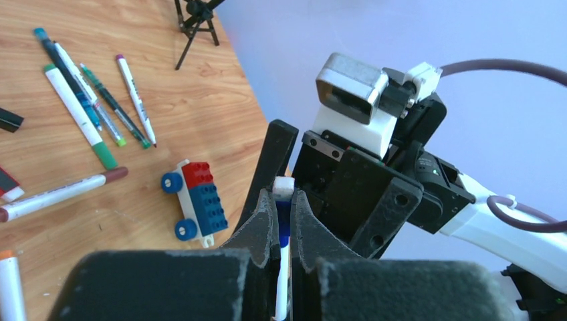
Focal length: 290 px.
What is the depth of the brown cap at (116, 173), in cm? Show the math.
Actual size ~ 2.4 cm
Edge pixels: (106, 177), (128, 170)
Apparent size = sqrt((128 - 106)**2 + (177 - 170)**2) = 23 px
Distance from the camera = focal length * actual size / apparent size = 290 * 2.4 / 23 = 30.3 cm
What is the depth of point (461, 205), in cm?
28.4
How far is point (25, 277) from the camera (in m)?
0.23
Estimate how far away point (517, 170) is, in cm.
59.6
